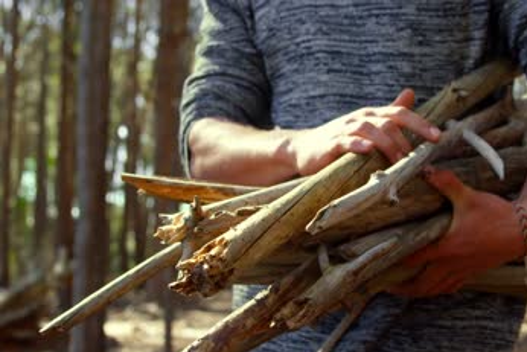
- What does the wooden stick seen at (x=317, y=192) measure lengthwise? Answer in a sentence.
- I'd guess 0.47 m.
